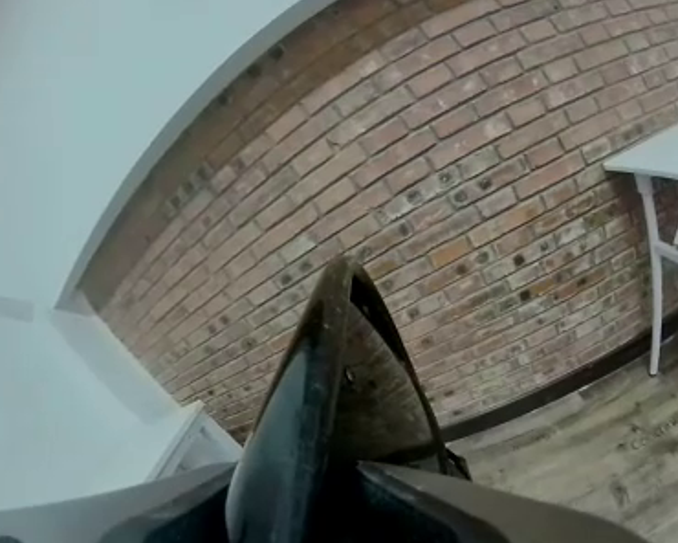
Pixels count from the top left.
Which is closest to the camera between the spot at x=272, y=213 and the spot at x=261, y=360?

The spot at x=272, y=213

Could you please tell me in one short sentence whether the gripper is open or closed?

The gripper appears to be closed, with its fingers meeting at the tip.

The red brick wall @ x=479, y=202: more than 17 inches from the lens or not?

Yes

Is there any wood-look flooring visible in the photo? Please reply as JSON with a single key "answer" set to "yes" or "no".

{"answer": "yes"}

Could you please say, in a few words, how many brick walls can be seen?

One brick wall.

